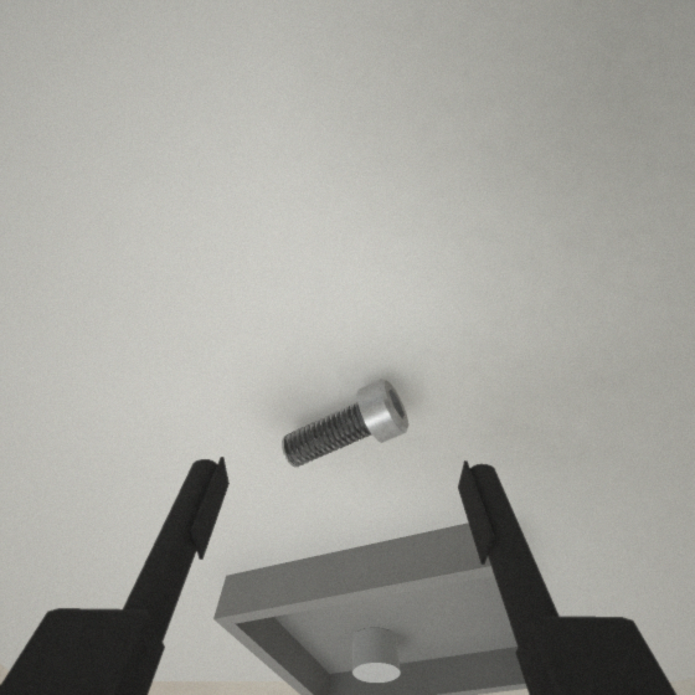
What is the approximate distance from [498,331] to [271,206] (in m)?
0.075

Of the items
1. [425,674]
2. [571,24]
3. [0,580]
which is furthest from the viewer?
[425,674]

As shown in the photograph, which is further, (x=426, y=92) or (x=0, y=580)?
(x=0, y=580)

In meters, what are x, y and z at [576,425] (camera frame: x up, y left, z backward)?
(-0.028, -0.082, -0.131)

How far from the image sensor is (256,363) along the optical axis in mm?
120

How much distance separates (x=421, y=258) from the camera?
0.335 ft

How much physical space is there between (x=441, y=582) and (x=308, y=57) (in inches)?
7.04

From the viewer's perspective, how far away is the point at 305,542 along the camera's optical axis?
0.556 ft

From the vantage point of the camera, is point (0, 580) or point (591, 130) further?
point (0, 580)

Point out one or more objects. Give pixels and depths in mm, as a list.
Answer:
- tray [425,623]: 199 mm
- bolt [349,425]: 115 mm
- cap [375,655]: 191 mm

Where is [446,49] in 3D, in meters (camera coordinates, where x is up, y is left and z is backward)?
(0.064, -0.021, -0.079)

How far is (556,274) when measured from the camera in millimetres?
104

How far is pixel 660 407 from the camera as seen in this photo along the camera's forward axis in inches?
4.98

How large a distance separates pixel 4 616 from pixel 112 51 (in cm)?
29.2

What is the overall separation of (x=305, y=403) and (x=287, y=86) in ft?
0.298

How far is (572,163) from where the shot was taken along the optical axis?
0.294 ft

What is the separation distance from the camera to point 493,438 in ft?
0.443

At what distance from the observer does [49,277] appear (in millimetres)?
107
